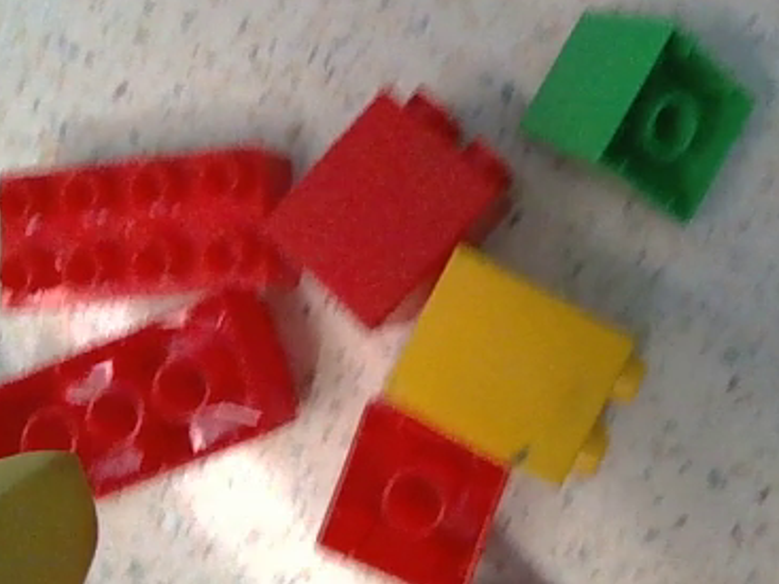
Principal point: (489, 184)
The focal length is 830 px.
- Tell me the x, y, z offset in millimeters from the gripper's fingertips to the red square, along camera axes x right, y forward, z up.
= (-22, 70, 32)
